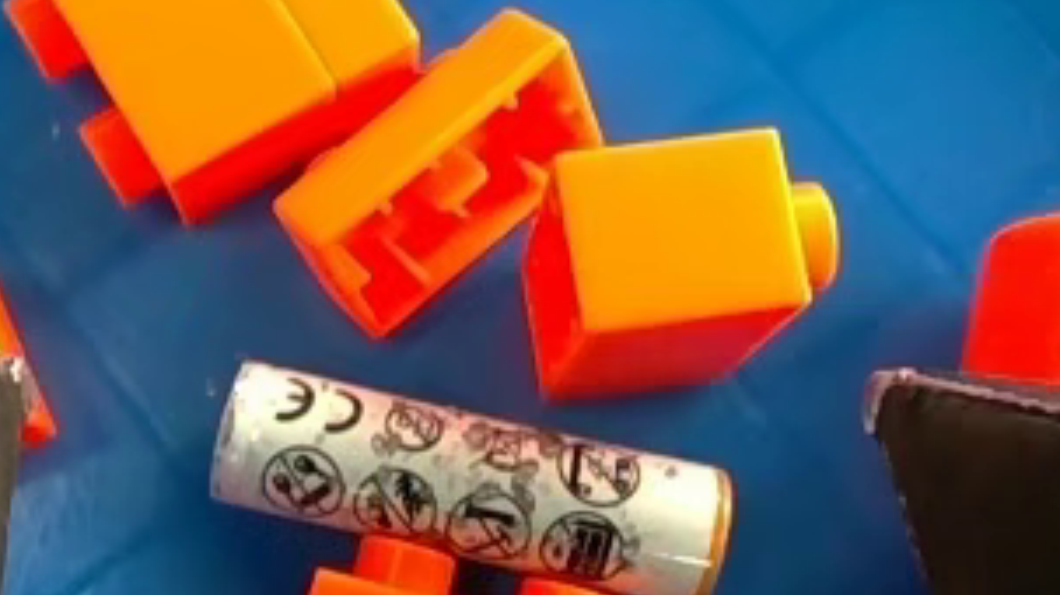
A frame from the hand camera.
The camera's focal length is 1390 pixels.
how long is the slim silvery metal battery located at (323,453) actually, not in the image 2 inches
Distance of the slim silvery metal battery located at (323,453) from the lens? 5 inches
